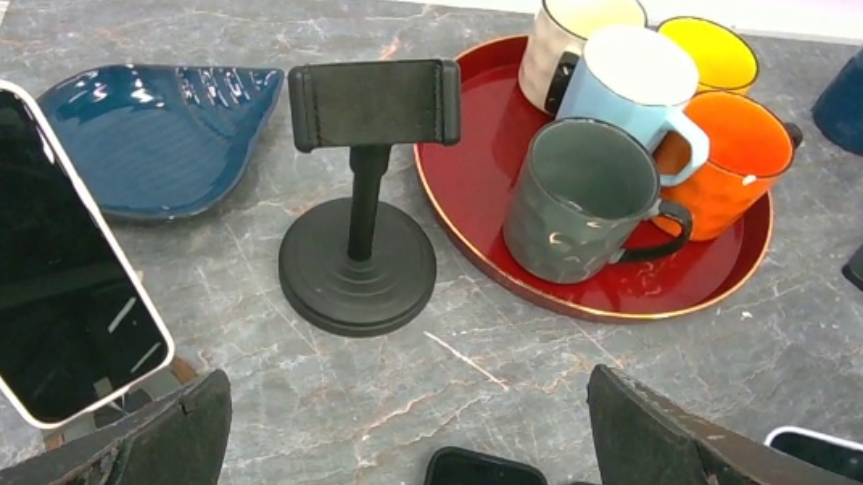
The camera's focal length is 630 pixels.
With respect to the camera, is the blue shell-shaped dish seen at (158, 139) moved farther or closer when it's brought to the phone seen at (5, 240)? closer
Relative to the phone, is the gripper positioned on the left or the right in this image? right
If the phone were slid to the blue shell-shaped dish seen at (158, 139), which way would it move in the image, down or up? up
